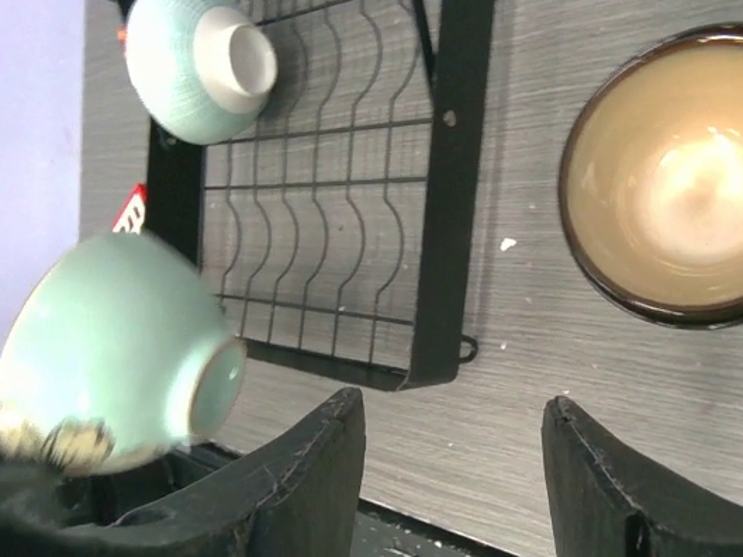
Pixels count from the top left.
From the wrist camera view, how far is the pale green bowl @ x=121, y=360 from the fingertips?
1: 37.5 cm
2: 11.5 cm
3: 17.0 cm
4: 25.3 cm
3
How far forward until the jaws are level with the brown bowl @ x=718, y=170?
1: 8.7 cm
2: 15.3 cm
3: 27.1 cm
2
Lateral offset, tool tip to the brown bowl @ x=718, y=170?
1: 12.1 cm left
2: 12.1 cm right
2
